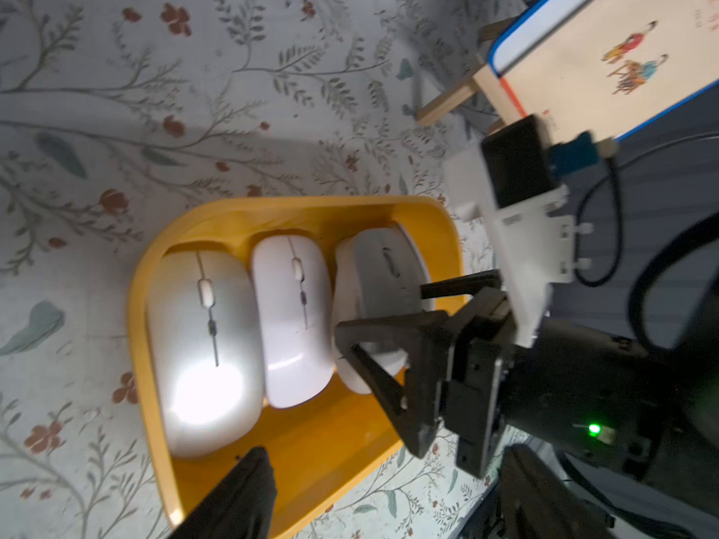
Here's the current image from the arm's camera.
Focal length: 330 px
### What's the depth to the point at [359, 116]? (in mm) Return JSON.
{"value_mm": 297}

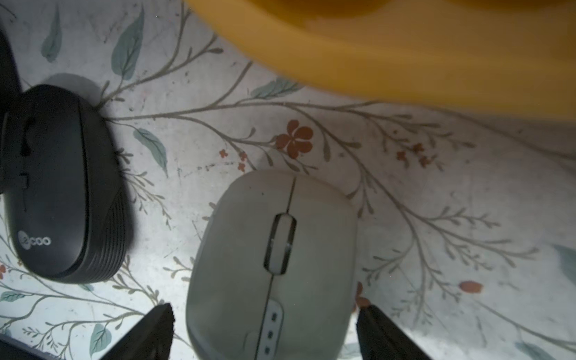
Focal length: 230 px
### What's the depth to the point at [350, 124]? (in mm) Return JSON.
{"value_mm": 99}

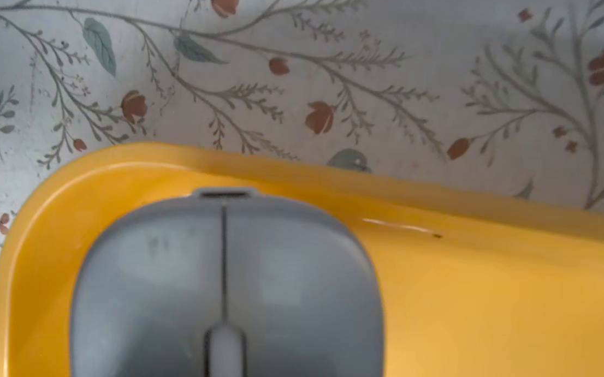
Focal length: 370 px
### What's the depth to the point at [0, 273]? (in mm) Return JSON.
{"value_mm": 91}

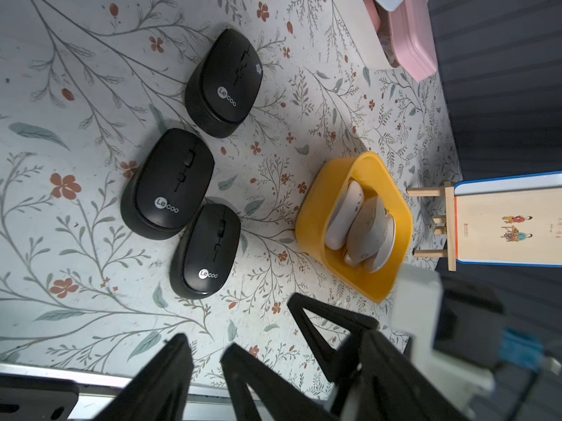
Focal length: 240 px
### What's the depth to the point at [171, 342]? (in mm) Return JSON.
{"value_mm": 86}

